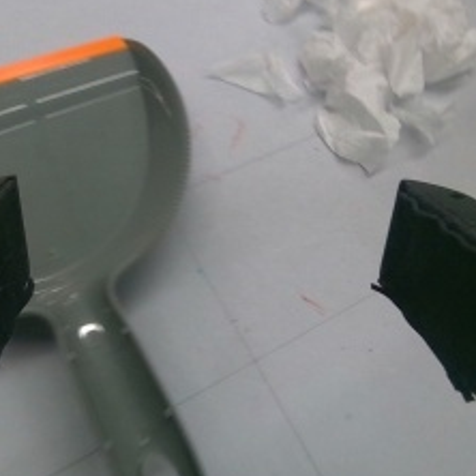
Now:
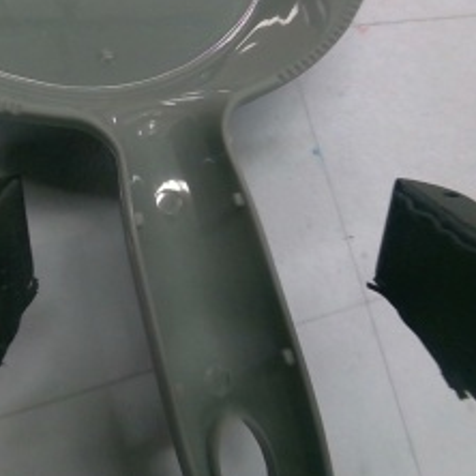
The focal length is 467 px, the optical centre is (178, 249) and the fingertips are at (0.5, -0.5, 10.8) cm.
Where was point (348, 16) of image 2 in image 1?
[180, 185]
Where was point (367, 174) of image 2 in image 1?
[239, 275]
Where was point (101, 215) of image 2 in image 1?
[47, 363]
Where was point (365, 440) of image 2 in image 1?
[272, 456]
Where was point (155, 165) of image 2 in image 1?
[78, 319]
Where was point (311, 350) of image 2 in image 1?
[220, 401]
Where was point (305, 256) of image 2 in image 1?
[205, 341]
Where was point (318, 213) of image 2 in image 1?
[208, 310]
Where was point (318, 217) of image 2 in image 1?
[209, 313]
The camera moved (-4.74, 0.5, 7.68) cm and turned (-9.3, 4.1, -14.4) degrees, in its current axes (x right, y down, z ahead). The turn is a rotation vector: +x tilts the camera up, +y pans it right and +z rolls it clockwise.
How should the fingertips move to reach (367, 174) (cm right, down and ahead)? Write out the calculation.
Match in image 1: (239, 275)
Lens distortion: small
Without the rotation = (239, 275) rotated by (9.3, -4.1, 14.4) degrees = (207, 210)
Parallax in x = 207 - 367 = -160 px
Pixels from centre = 207 - 178 = 29 px
Depth = (focal length * move right - pixels from centre * move ahead) / parallax = (467 * (-4.74) - 29 * 7.68) / (-160) = (-2213.58 - 222.72) / (-160) = -2436.3 / (-160) = 15.2 cm
Right of the camera = (x - centre x) * depth / focal length = (367 - 178) * 15.2 / 467 = 6.2 cm
Down from the camera = (y - centre y) * depth / focal length = (174 - 249) * 15.2 / 467 = -2.4 cm
From the fingertips = (right, down, depth) - fingertips = (6.2, -2.4, 15.2) - (0.5, -0.5, 10.8) = (5.7, -1.9, 4.4) cm
Between the fingers? no
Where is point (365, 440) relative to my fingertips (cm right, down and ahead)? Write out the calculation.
Match in image 1: (272, 456)
Lens distortion: small
Without the rotation = (272, 456) rotated by (9.3, -4.1, 14.4) degrees = (192, 382)
Parallax in x = 192 - 365 = -173 px
Pixels from centre = 192 - 178 = 14 px
Depth = (focal length * move right - pixels from centre * move ahead) / parallax = (467 * (-4.74) - 14 * 7.68) / (-173) = (-2213.58 - 107.52) / (-173) = -2321.1 / (-173) = 13.4 cm
Right of the camera = (x - centre x) * depth / focal length = (365 - 178) * 13.4 / 467 = 5.4 cm
Down from the camera = (y - centre y) * depth / focal length = (440 - 249) * 13.4 / 467 = 5.5 cm
From the fingertips = (right, down, depth) - fingertips = (5.4, 5.5, 13.4) - (0.5, -0.5, 10.8) = (4.9, 6.0, 2.6) cm
Between the fingers? no
